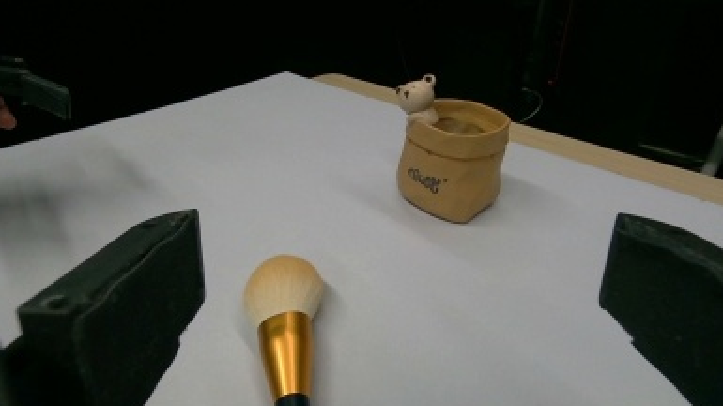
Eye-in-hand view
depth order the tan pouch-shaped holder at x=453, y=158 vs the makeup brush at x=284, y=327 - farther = tan pouch-shaped holder
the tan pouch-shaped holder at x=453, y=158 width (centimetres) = 7.6
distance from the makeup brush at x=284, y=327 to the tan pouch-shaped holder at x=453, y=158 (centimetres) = 16.4
